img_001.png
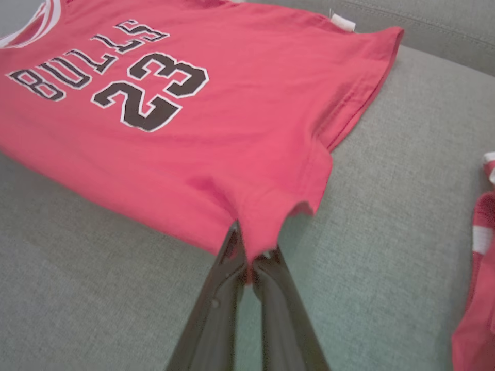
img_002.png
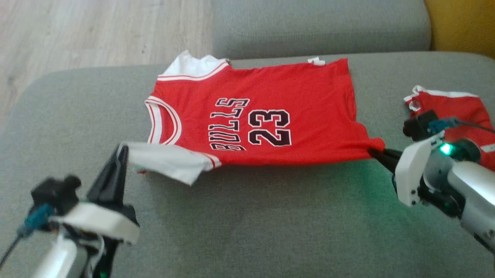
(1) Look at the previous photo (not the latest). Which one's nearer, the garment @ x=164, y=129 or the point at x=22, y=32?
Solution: garment @ x=164, y=129
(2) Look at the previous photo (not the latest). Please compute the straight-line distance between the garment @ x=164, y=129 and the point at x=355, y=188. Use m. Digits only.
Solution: 0.156
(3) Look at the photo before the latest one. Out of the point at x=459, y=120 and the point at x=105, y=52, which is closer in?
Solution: point at x=459, y=120
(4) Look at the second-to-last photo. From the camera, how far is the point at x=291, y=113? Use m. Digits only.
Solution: 0.215
